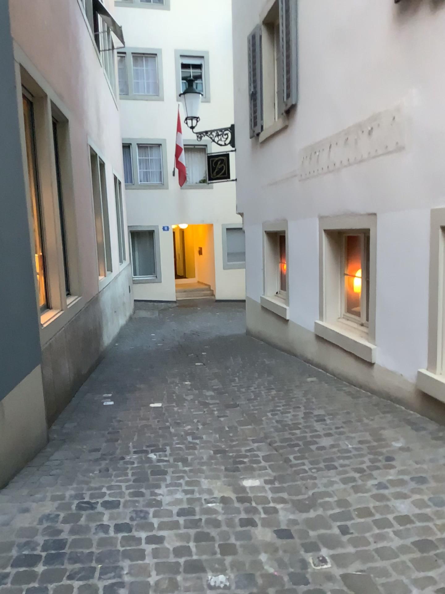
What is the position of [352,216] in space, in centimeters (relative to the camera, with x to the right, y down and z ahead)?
(126, -72, 472)

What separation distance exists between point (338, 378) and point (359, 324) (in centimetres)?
62

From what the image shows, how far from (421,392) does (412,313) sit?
1.94 ft

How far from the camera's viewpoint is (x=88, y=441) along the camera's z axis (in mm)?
3418

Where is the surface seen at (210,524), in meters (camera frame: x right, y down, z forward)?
(-0.05, 1.08, 2.28)

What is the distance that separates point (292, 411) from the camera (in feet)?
13.3

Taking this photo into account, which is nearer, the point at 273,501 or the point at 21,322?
the point at 273,501

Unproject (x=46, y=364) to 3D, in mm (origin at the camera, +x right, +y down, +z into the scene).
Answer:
(-1393, 586, 3908)

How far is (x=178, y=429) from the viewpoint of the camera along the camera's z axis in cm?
369

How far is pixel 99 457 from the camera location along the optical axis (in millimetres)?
3088

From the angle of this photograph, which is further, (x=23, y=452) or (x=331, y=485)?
(x=23, y=452)

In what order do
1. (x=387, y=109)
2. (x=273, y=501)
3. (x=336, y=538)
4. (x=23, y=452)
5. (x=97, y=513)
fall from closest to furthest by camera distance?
1. (x=336, y=538)
2. (x=97, y=513)
3. (x=273, y=501)
4. (x=23, y=452)
5. (x=387, y=109)

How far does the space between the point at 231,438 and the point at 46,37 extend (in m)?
4.20

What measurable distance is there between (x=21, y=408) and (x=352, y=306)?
10.5ft

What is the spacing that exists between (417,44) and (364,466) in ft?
9.34

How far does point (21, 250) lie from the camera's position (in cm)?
313

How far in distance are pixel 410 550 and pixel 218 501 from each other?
0.92 m

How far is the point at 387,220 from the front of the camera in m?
4.00

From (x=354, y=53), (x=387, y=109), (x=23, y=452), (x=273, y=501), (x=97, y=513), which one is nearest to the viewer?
(x=97, y=513)

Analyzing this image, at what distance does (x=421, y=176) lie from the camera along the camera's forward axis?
11.5 ft

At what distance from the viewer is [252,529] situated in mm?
2248

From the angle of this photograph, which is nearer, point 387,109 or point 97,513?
point 97,513

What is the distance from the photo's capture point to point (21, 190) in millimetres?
3180
